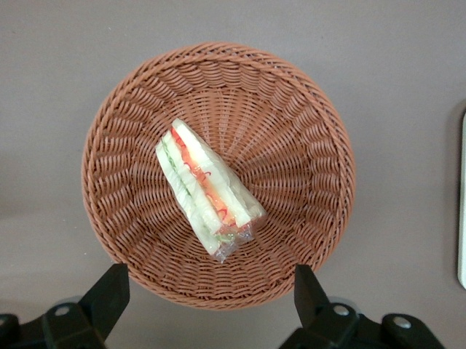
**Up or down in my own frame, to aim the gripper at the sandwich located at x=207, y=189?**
Up

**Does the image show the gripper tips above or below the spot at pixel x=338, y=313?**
Above

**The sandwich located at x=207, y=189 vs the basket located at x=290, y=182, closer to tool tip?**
The sandwich

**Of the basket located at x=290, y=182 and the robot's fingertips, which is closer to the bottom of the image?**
The robot's fingertips

